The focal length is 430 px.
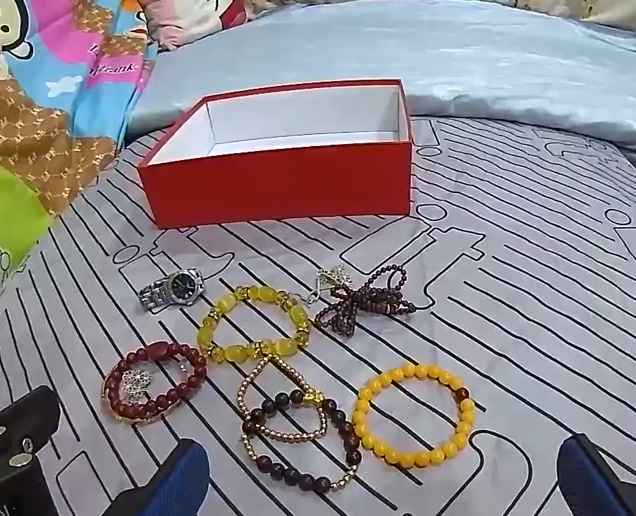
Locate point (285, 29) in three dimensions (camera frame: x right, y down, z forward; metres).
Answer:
(-0.094, -0.549, 0.938)

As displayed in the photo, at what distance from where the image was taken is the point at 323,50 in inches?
28.24

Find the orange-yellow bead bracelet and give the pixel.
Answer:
[415,414]

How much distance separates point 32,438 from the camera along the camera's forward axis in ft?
0.377

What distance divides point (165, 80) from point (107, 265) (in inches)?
19.09

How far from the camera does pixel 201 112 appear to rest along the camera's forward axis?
1.571 feet

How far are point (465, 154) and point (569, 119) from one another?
0.184m

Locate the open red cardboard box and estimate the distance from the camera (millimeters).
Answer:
(277, 182), 346 millimeters

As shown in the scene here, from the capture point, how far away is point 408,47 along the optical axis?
0.715 m

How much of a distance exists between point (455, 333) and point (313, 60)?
56.2cm

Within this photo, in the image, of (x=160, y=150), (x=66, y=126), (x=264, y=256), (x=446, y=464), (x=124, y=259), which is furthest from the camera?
(x=66, y=126)

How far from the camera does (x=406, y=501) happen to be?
178 mm

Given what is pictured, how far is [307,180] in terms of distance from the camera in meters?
0.342

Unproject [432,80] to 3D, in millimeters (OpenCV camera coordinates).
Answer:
(144, -243, 536)

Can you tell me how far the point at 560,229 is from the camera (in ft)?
1.048

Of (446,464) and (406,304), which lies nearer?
(446,464)

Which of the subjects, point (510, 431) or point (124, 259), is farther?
point (124, 259)

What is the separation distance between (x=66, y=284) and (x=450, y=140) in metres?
0.417

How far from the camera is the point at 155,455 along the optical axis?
21.4cm
